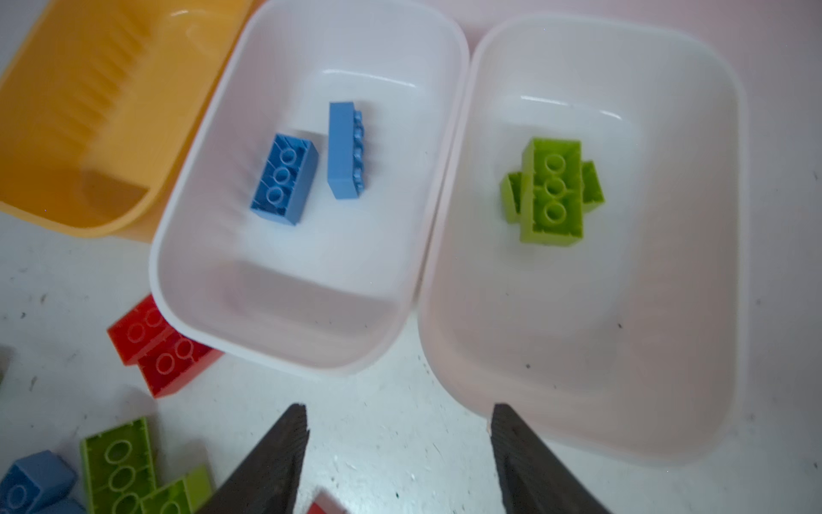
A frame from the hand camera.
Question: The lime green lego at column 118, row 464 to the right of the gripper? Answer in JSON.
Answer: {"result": false}

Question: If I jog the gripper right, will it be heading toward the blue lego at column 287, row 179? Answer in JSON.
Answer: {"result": false}

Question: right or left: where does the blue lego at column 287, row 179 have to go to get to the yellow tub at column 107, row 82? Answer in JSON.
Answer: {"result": "left"}

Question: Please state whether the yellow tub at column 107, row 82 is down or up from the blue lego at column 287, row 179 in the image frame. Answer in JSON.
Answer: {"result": "up"}

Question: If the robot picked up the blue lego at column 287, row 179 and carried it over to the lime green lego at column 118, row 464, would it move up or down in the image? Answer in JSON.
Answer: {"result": "down"}

